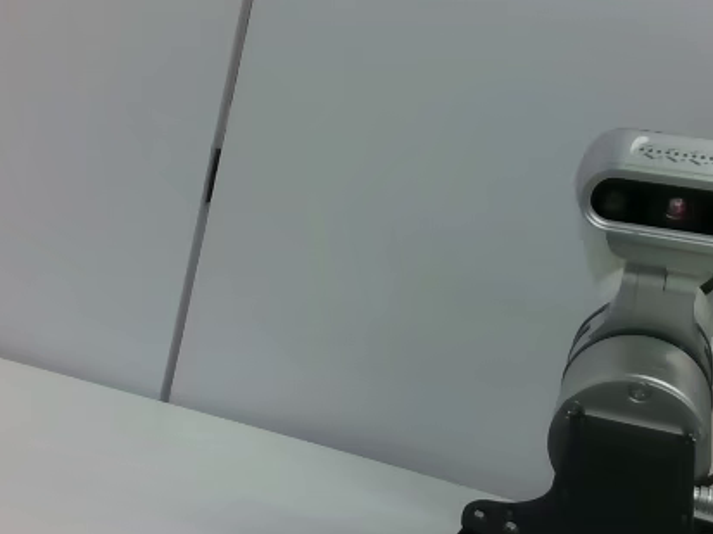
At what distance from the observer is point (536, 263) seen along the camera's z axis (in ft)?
2.520

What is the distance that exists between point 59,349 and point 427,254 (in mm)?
295

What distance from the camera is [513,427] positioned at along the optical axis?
31.22 inches

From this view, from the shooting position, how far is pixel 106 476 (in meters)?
0.652

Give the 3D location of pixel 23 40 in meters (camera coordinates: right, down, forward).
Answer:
(-0.245, -0.166, 0.770)

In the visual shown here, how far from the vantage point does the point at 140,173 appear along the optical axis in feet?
2.557

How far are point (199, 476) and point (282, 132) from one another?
25.4 cm

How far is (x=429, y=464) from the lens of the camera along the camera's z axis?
0.800 meters

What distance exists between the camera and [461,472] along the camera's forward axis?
0.800 metres

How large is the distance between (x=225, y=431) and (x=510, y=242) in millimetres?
250

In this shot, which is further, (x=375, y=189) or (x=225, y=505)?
(x=375, y=189)

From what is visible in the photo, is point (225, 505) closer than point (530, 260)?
Yes

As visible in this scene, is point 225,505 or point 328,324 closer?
point 225,505

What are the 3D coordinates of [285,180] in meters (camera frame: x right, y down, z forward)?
(-0.052, -0.063, 0.770)

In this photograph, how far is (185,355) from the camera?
80.1 centimetres

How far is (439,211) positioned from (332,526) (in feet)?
0.790

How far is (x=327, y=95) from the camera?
75.7 cm

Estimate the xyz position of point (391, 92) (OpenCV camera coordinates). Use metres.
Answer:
(0.024, -0.124, 0.752)

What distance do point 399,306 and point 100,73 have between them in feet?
0.914

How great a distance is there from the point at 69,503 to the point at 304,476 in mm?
182

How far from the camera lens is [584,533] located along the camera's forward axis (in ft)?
1.048
